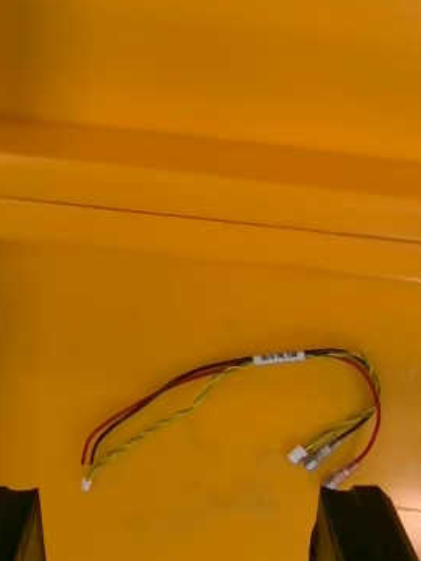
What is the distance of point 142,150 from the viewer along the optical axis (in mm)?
233

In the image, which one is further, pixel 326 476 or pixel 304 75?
pixel 326 476

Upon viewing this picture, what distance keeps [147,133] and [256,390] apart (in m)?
0.13

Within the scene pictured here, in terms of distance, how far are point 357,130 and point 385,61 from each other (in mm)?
31

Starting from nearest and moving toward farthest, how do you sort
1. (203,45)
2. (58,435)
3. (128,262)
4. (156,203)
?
(156,203) → (203,45) → (128,262) → (58,435)

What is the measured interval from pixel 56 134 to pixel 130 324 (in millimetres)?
97

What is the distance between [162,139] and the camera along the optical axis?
0.837 ft

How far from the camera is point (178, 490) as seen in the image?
0.32 metres

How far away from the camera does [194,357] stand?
29.9 cm

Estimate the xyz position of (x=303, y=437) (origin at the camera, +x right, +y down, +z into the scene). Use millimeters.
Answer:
(45, 75, 314)

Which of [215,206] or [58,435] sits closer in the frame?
[215,206]

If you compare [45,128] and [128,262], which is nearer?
[45,128]

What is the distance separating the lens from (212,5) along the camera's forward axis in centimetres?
24.6

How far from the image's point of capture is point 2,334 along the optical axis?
293mm

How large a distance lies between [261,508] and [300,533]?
0.99 inches

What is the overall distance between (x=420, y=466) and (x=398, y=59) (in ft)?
0.65

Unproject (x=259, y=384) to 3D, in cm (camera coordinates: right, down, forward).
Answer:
(2.3, 4.9, 30.4)

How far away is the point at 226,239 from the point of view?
214 mm

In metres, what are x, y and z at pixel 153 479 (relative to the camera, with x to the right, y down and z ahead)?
(-0.029, 0.098, 0.320)

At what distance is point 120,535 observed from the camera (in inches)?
13.04

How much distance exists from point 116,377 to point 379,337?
0.13 metres

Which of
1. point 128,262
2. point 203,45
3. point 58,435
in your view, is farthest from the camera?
point 58,435

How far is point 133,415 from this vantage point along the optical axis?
0.31 metres
